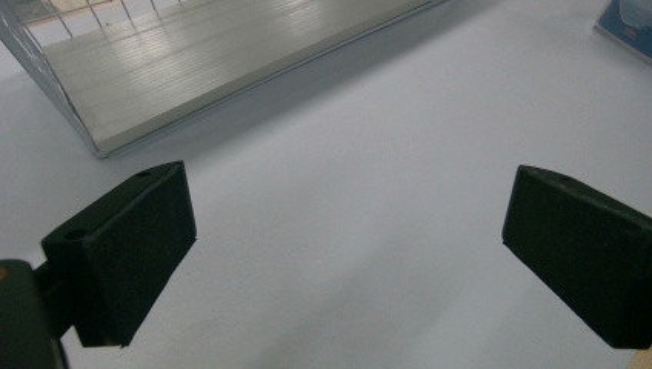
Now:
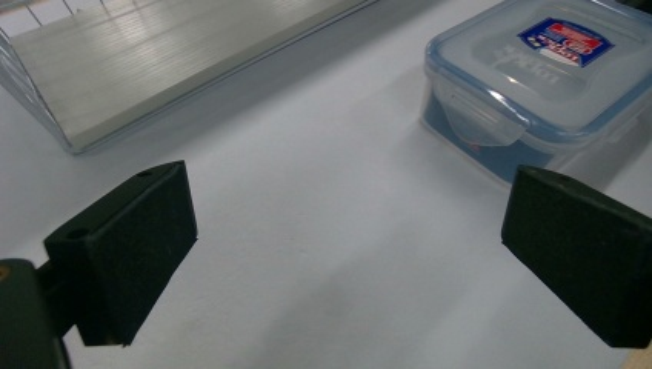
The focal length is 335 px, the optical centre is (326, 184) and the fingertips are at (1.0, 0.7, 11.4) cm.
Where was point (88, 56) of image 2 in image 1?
[115, 67]
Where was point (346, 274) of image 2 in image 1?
[355, 279]
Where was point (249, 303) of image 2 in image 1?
[265, 305]
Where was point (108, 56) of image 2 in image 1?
[134, 67]
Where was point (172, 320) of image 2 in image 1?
[191, 319]
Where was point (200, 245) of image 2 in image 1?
[216, 248]
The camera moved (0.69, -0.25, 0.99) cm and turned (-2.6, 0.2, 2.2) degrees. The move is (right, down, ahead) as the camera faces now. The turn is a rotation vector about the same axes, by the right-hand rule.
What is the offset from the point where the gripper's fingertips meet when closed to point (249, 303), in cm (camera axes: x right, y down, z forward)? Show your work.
Same point in image 1: (265, 305)
Lens distortion: small
With the camera's turn undone = (265, 305) rotated by (2.6, -0.2, -2.2) degrees = (269, 290)
Shift in x = 269 − 249 = 20 px
Pixels from centre = 269 − 326 = -57 px
Depth = (focal length × move right − pixels from centre × move ahead) / shift = (335 × 0.69 − (-57) × 0.99) / 20 = (231.15 − (-56.43)) / 20 = 287.58 / 20 = 14.4 cm
Right of the camera = (x − centre x) × depth / focal length = (249 − 326) × 14.4 / 335 = -3.3 cm
Down from the camera = (y − centre y) × depth / focal length = (303 − 184) × 14.4 / 335 = 5.1 cm
From the fingertips = (right, down, depth) − fingertips = (-3.3, 5.1, 14.4) − (1.0, 0.7, 11.4) = (-4.3, 4.4, 3.0) cm
Is that point where the fingertips would close? no
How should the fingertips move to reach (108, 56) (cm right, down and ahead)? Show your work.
Same point in image 1: (134, 67)
Lens distortion: small, but the parallax is too slight for a reliable depth
Depth ≈ 24.5 cm
Right of the camera ≈ -16.1 cm
Down from the camera ≈ -9.5 cm
From the fingertips = (right, down, depth) − fingertips = (-16.1, -9.5, 24.5) − (1.0, 0.7, 11.4) = (-17.1, -10.2, 13.1) cm
Is that point where the fingertips would close? no
